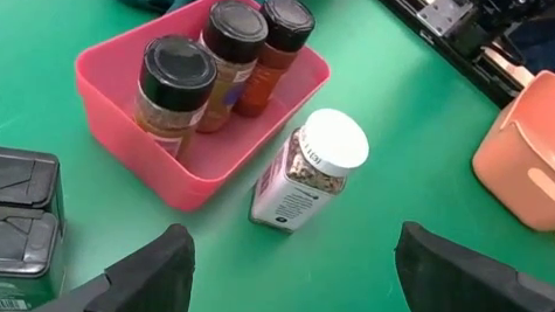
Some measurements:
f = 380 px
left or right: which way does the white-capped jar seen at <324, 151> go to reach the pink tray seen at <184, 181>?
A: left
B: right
A
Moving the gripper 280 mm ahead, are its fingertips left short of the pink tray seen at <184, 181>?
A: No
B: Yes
A
